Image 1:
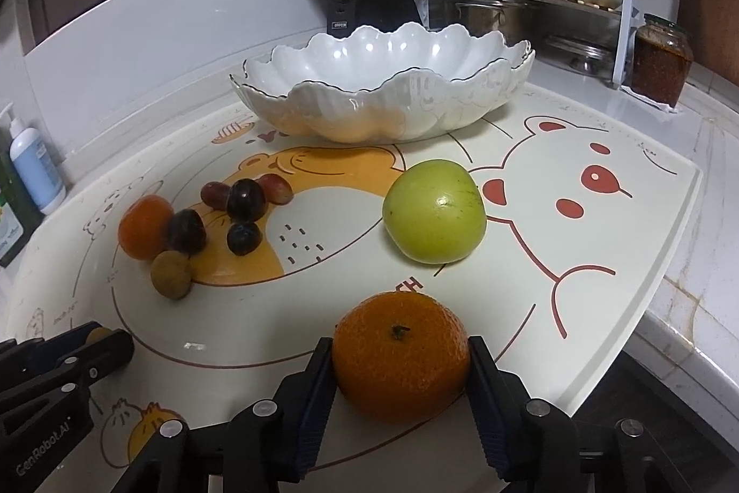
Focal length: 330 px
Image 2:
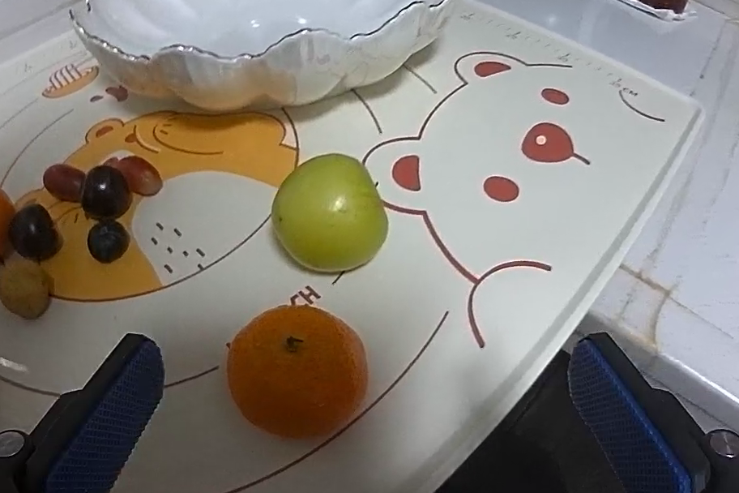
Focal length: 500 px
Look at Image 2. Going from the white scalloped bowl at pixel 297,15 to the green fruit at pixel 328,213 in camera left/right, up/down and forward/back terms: 4.3 cm to the right, 15.8 cm down and 21.4 cm back.
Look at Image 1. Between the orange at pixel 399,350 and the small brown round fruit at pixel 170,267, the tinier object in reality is the small brown round fruit.
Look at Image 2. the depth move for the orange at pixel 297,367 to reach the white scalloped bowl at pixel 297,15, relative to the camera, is farther
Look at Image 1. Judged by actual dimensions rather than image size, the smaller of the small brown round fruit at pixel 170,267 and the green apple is the small brown round fruit.
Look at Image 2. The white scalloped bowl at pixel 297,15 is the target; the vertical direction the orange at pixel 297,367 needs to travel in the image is up.
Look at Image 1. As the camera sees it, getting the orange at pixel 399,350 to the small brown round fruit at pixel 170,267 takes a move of 12.4 cm to the left, 2.1 cm up and 5.5 cm forward.
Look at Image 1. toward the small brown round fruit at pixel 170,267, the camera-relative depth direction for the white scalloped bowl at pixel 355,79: closer
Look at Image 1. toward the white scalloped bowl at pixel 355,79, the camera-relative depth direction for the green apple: farther
